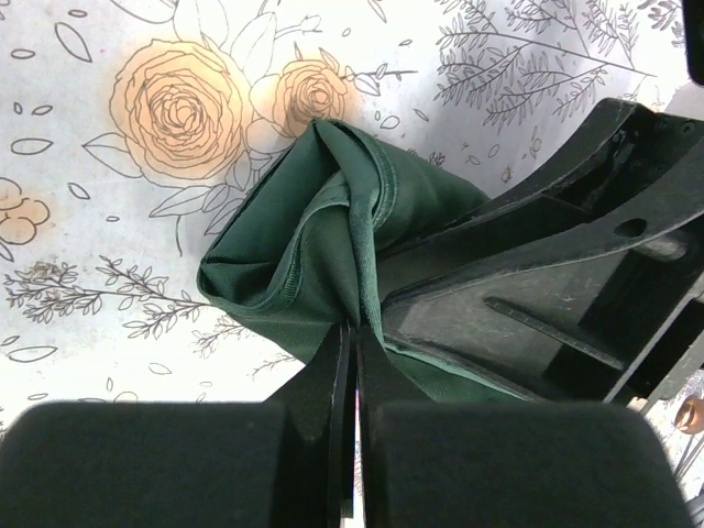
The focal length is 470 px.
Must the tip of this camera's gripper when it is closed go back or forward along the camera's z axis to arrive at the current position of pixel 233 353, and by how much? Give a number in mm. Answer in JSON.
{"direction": "forward", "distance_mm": 20}

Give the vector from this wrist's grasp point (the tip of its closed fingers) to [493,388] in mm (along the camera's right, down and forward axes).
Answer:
(48, 23, 12)

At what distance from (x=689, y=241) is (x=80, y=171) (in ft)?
0.56

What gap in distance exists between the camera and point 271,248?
0.15 metres

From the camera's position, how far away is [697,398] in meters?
0.48

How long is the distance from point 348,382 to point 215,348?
3.22 inches

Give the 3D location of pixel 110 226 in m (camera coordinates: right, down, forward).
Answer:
(-0.068, -0.011, 0.135)

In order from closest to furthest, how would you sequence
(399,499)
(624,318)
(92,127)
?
1. (399,499)
2. (92,127)
3. (624,318)

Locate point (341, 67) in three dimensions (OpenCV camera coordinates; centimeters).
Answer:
(-0.3, -6.6, 15.9)

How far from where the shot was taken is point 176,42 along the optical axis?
0.427ft

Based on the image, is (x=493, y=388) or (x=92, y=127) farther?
(x=493, y=388)

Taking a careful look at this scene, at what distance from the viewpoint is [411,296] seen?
0.467 feet

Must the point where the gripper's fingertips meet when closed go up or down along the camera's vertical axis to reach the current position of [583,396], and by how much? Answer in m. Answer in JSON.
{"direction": "down", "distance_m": 0.022}

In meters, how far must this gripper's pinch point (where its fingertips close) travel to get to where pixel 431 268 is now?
0.04

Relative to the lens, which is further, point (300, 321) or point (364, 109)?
point (364, 109)

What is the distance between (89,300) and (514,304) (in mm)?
127

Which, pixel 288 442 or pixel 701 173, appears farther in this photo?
pixel 701 173

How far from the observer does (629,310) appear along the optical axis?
0.474 feet

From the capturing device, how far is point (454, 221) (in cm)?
17.5

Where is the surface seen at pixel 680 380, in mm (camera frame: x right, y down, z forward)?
(108, 38, 152)

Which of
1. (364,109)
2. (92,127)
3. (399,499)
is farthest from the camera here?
(364,109)

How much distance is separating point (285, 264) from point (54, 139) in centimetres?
6.7

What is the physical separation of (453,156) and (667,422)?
43.2cm

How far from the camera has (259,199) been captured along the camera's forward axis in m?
0.14

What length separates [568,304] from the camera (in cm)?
14.6

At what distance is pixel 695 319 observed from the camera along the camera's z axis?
0.475 feet

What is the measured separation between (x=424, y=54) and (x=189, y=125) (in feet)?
0.30
